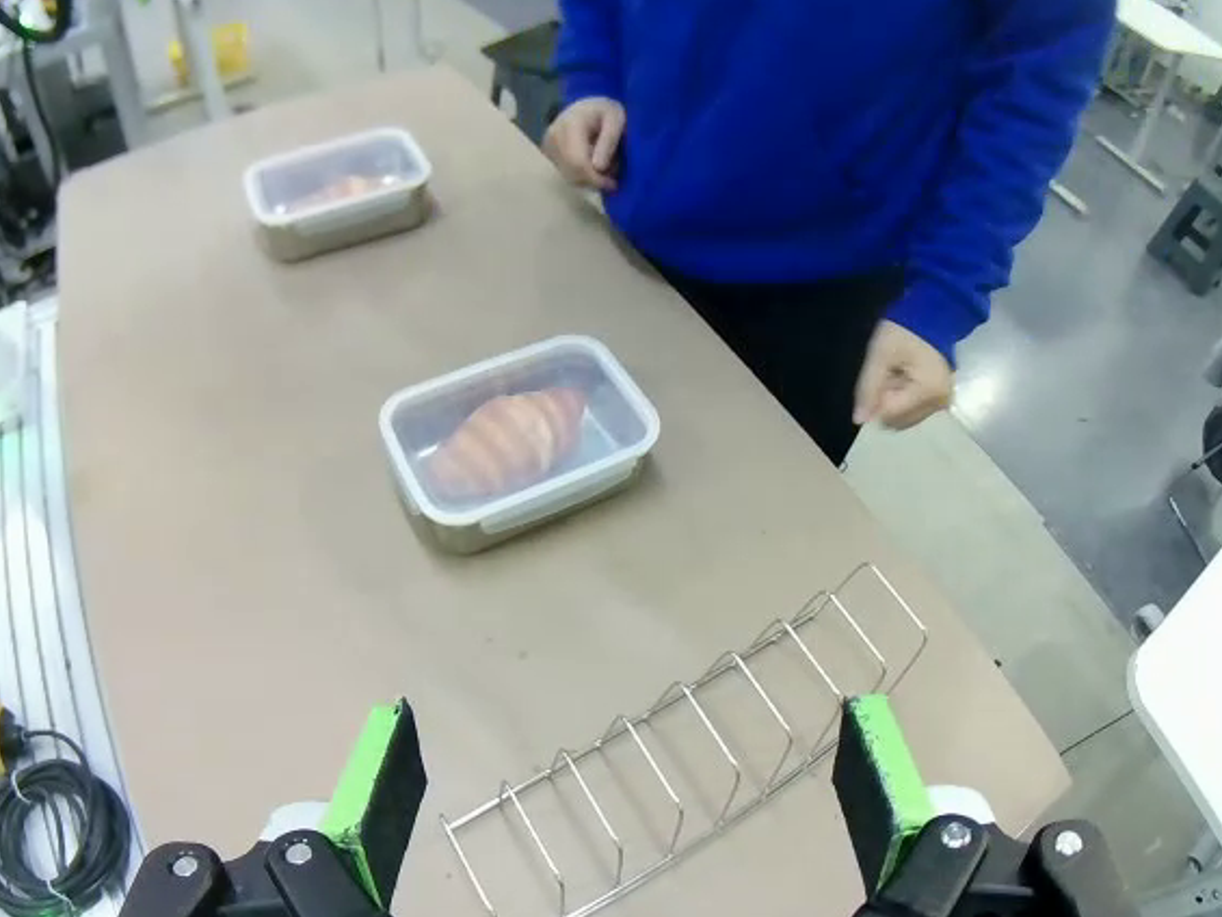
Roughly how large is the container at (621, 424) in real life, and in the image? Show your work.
Real size ~ 19.8 cm
Edge pixels: (399, 484), (646, 398)
Apparent size = sqrt((646 - 399)**2 + (484 - 398)**2) = 262 px
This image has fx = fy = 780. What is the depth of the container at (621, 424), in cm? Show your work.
Depth = focal length * real size / apparent size = 780 * 19.8 / 262 = 58.9 cm
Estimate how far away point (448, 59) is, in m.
2.933
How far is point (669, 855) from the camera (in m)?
0.445
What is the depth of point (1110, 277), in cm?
231.7
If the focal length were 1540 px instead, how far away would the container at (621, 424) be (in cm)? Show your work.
Depth = focal length * real size / apparent size = 1540 * 19.8 / 262 = 116.4 cm
